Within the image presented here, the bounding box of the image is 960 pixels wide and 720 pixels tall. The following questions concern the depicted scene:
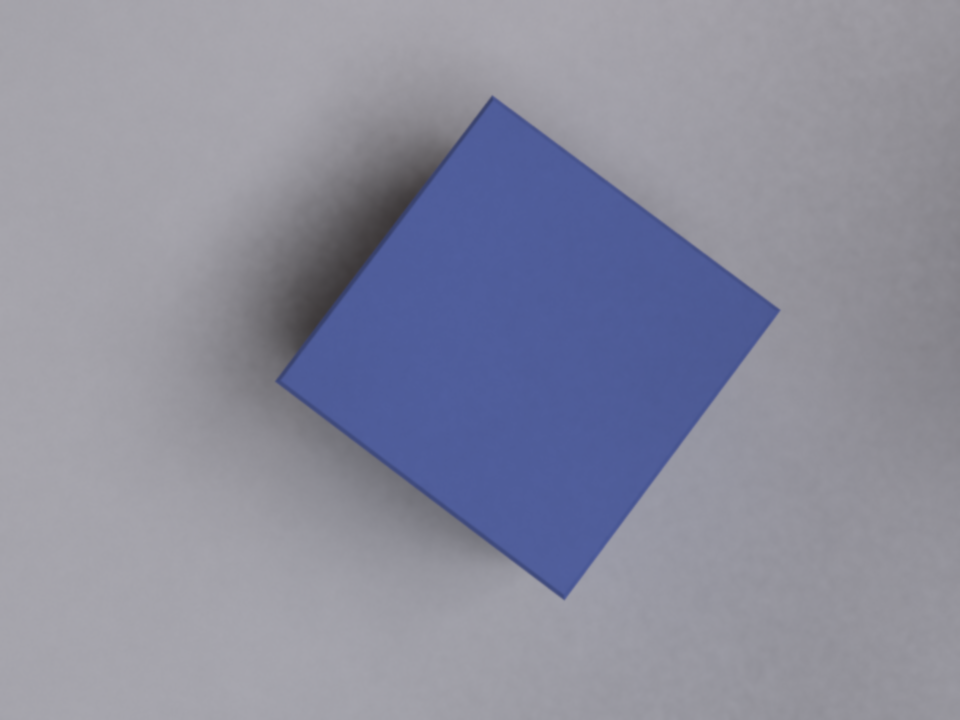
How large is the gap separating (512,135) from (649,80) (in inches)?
2.67

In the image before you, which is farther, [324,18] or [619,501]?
[324,18]

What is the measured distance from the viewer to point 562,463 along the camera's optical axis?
21.5 cm

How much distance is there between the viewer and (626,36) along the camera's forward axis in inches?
10.86

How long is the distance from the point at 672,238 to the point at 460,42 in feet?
0.267

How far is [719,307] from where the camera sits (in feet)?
0.710

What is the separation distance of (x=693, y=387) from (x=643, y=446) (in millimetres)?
12

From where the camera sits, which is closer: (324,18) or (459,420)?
(459,420)

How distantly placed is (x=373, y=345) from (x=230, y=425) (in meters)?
0.067

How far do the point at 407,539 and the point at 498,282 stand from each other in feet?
0.245

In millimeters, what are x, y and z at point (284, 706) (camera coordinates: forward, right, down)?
(270, -38, 68)

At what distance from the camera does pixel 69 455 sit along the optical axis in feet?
0.893

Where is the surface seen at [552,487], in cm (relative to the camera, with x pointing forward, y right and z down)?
(21.5, 1.1, 2.0)

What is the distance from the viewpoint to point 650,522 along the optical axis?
272 mm

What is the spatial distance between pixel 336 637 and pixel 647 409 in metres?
0.091

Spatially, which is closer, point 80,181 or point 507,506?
point 507,506

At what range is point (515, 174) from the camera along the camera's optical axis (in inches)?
8.55

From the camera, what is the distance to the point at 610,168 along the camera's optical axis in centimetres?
27.5

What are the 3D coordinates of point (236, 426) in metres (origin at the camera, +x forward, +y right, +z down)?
(0.273, -0.048, 0.013)

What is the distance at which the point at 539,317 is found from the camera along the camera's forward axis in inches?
8.51

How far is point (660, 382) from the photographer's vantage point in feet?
0.708
